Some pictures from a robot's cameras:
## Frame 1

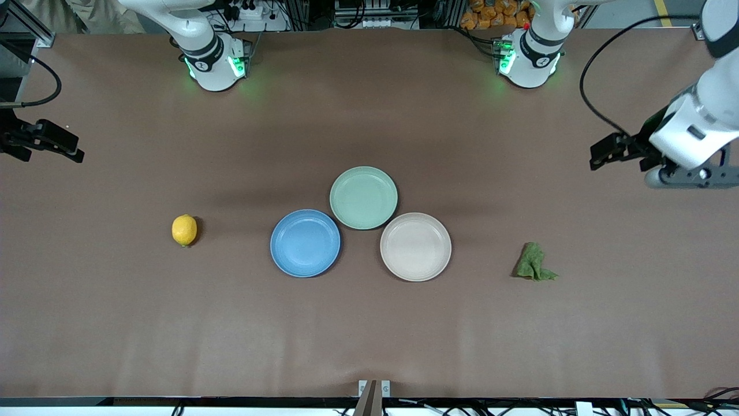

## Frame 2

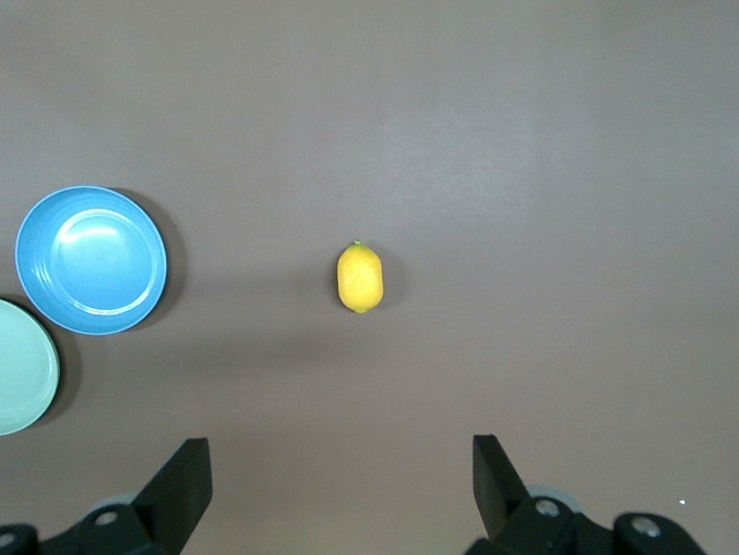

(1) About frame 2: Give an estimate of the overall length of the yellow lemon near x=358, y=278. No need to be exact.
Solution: Maybe 91 millimetres.
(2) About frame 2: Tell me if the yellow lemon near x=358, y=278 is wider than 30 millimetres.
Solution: Yes.
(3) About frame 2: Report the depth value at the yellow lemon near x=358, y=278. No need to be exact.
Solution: The depth is 555 millimetres.
